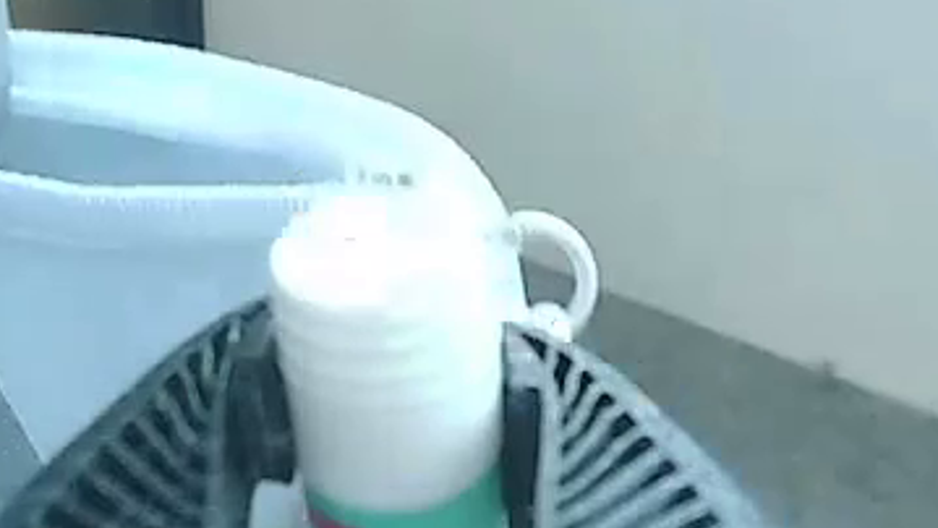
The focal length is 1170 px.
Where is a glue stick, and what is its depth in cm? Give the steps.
Pixel: (390, 328)
Opposite edges: (302, 473), (498, 464)
Size in the image = √((498 - 302)² + (473 - 464)²) = 196 px
Real size ≈ 2.0 cm
Depth = focal length · real size / size in the image = 1170 · 2.0 / 196 = 11.9 cm
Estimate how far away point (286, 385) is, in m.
0.119
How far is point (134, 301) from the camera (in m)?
0.232
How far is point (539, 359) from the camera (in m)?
0.125
